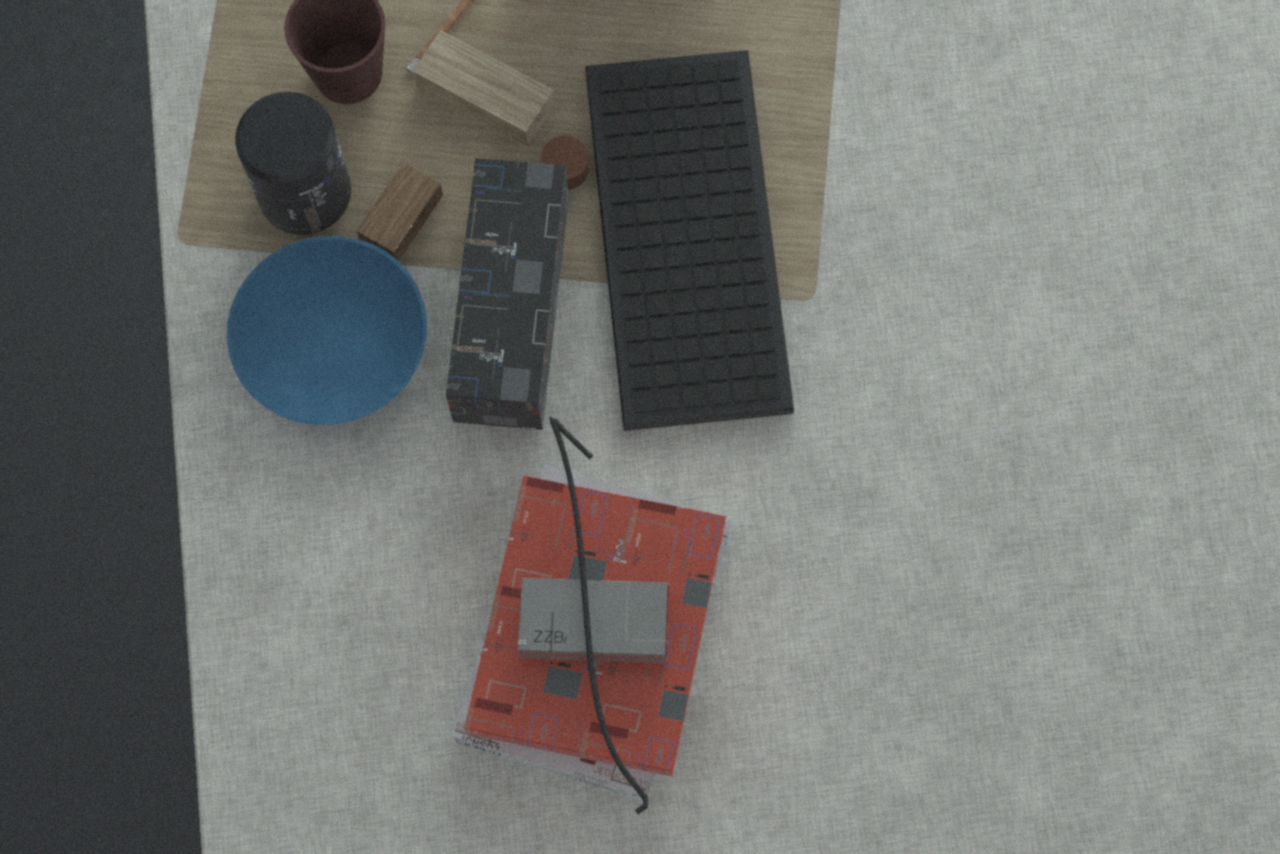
need width of the bowl @ (326, 330)
Give it in cm. Answer in JSON.
Answer:
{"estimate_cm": 15}
How far into the scene is the bowl @ (326, 330), counting from the camera? Give it in cm. Answer in JSON.
Answer:
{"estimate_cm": 187}
Depth reading at the cup @ (338, 45)? Give it in cm. Answer in JSON.
Answer:
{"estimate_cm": 194}
The bowl @ (326, 330) to the cup @ (338, 45), how far? Give it in cm. Answer in JSON.
Answer:
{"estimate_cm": 24}
